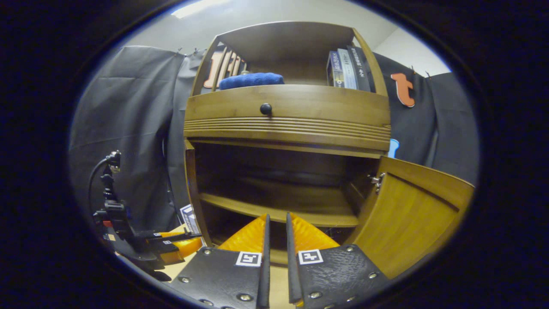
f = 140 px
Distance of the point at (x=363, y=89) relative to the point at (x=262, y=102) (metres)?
0.291 metres
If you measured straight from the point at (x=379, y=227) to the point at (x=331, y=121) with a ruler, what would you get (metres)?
0.276 metres
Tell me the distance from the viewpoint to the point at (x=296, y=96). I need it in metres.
0.259 metres
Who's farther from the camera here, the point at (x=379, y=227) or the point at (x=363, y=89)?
The point at (x=363, y=89)
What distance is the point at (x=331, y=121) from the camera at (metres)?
0.245 metres
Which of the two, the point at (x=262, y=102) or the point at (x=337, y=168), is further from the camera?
The point at (x=337, y=168)
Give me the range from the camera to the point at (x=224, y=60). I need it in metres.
0.509 metres
